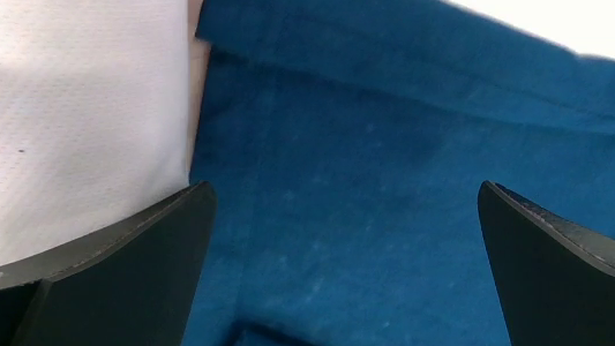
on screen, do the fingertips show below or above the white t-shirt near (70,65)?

below

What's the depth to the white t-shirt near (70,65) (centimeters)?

9.7

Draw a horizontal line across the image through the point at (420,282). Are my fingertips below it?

no

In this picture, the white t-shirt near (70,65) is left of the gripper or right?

left

